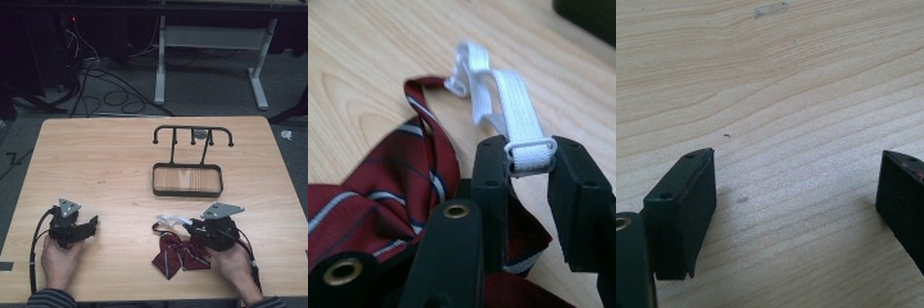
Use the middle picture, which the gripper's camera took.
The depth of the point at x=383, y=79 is 7.6 inches.
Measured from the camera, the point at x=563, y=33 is 7.4 inches away.
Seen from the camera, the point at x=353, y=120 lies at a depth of 7.2 inches.
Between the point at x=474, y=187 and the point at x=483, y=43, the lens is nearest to the point at x=474, y=187.
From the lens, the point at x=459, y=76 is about 6.7 inches away.
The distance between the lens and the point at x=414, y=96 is 6.9 inches.
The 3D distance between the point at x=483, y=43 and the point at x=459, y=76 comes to 1.6 inches.
